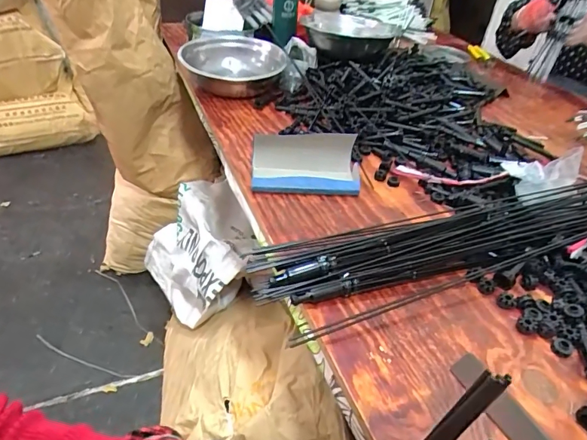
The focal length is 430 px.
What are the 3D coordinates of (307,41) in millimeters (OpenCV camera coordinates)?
(35, -437, 1051)

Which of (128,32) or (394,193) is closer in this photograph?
(394,193)

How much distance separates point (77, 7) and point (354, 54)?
2.100ft

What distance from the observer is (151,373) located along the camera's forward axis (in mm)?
1235

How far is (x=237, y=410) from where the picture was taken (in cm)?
79.6

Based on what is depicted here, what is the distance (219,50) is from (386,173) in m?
0.577

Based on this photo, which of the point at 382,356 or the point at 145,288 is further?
the point at 145,288

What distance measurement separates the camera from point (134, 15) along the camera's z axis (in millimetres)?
1102

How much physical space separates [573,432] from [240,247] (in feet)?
2.282

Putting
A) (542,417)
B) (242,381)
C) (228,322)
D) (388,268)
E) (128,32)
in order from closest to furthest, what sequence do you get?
(542,417) < (388,268) < (242,381) < (228,322) < (128,32)

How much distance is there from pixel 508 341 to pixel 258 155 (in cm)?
43.3

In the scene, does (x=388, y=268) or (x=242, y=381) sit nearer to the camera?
(x=388, y=268)

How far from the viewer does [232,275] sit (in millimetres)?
918

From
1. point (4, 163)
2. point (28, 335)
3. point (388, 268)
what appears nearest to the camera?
point (388, 268)

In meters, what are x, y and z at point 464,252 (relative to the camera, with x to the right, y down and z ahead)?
(0.209, 0.040, 0.522)

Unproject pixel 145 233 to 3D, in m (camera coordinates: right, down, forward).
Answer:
(-0.494, 0.047, 1.432)

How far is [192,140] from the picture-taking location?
128.0cm

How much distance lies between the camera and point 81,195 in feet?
6.531

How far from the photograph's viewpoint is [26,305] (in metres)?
1.424

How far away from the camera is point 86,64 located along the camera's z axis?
41.58 inches

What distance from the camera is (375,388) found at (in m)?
0.401

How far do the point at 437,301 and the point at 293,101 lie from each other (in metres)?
0.570

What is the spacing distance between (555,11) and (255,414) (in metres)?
1.175
